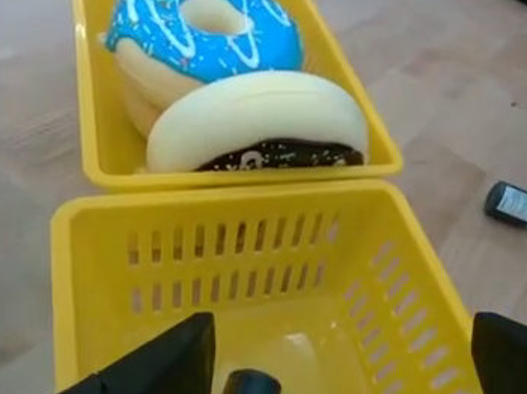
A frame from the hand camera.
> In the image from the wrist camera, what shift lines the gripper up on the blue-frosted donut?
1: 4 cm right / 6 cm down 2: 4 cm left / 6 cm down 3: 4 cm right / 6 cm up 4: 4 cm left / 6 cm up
4
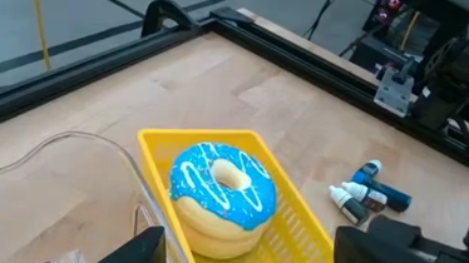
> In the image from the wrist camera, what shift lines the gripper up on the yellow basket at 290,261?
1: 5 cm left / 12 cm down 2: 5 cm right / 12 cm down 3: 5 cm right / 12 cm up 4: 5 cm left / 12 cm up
2
